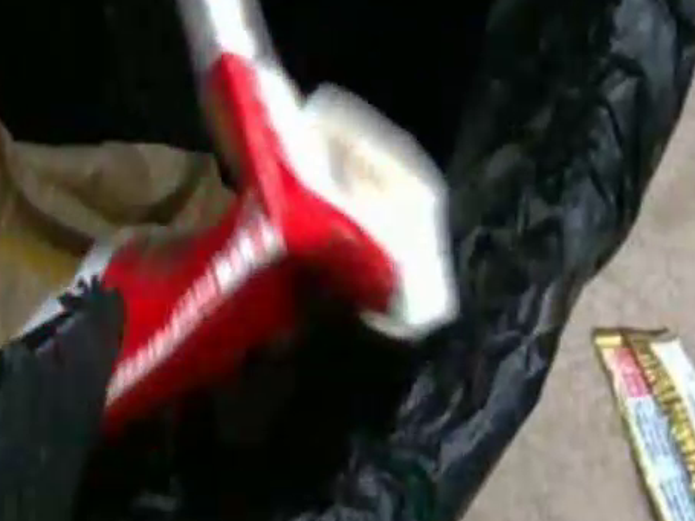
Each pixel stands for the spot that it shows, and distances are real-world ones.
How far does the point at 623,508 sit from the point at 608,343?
95mm

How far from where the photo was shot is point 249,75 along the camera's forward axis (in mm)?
163

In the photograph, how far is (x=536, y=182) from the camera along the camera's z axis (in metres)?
0.168

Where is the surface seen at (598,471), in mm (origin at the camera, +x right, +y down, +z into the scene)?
(136, 86, 393)

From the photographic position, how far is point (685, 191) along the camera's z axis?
1.931 feet

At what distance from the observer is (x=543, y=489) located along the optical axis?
0.380 m

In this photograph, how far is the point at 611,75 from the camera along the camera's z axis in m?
0.167

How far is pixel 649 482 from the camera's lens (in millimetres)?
389

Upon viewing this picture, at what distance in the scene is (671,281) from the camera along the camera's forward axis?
0.512 metres

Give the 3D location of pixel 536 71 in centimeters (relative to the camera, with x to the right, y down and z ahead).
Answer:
(4.8, -3.5, 18.6)

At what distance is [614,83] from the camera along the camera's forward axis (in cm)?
16.7

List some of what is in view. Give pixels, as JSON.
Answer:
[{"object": "red-and-white wrapper", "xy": [248, 252]}]

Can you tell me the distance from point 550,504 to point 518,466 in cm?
2.3

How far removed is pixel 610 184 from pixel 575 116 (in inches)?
0.57
